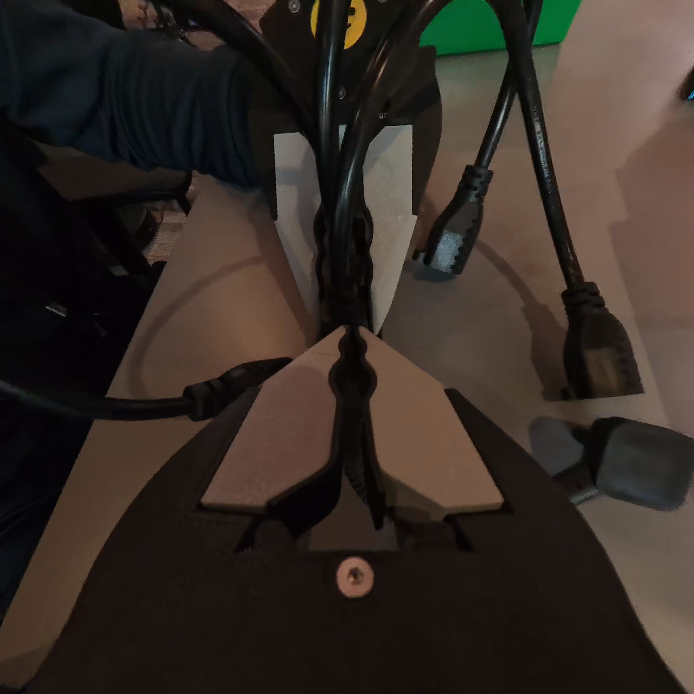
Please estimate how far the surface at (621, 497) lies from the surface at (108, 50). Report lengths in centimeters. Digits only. 44.8
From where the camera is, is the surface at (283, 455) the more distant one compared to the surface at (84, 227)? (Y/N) N
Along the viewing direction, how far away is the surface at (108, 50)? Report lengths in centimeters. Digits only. 26.8
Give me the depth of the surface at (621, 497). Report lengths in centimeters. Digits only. 12.6
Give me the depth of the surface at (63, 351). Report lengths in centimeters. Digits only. 30.3
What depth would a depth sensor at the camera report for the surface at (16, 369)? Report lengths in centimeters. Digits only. 27.5
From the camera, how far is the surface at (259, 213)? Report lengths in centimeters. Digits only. 28.0
